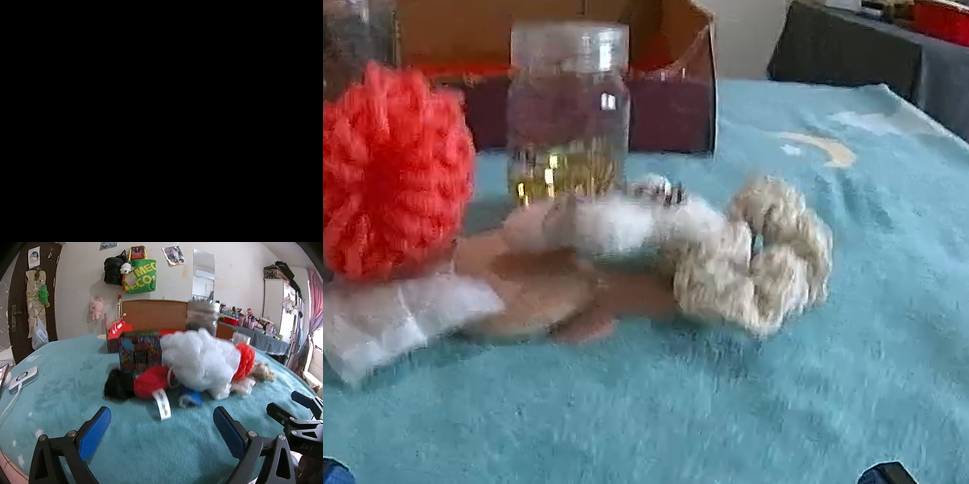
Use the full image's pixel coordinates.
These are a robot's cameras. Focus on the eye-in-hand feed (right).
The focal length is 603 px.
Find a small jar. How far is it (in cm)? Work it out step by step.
Position in the image: (570, 113)
Opposite edges: (507, 113), (629, 112)
Span in the image = sqrt((629 - 507)**2 + (113 - 112)**2) = 122 px
True span ~ 4.2 cm
Distance from the camera = focal length * true span / span in the image = 603 * 4.2 / 122 = 20.8 cm
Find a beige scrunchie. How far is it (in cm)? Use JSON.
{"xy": [755, 259], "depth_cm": 16.6}
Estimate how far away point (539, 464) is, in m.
0.129
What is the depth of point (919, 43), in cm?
69.7
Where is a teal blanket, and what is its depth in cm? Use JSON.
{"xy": [706, 434], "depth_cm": 13.7}
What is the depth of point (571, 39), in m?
0.180
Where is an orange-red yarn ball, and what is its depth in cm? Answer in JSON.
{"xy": [391, 171], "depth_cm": 14.6}
